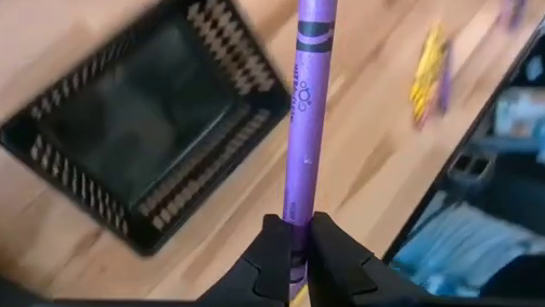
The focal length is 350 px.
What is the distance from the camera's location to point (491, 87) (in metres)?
0.554

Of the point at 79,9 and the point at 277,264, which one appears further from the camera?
the point at 79,9

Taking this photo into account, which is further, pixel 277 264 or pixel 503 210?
pixel 503 210

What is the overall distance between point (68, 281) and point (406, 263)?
0.425m

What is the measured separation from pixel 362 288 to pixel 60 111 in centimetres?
22.8

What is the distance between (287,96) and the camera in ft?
0.854

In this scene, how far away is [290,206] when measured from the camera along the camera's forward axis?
96 mm

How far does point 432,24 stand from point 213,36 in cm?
30.9

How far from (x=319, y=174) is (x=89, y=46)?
0.781 feet

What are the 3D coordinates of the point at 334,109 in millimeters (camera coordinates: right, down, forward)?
(63, -45, 367)

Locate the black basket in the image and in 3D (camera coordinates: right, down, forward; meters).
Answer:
[147,145], at (-0.093, -0.006, 0.260)

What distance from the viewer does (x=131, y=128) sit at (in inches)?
9.88

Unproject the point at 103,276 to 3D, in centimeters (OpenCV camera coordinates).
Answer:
(-12.8, 9.2, 25.6)

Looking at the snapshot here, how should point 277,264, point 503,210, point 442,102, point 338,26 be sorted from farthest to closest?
1. point 503,210
2. point 442,102
3. point 338,26
4. point 277,264

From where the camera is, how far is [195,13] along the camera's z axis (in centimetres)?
24.6

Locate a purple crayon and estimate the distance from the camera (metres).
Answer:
[294, 217], 0.095 metres

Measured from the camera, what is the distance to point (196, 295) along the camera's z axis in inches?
12.11

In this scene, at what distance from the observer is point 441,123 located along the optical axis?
0.490 m

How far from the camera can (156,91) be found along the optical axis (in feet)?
0.845
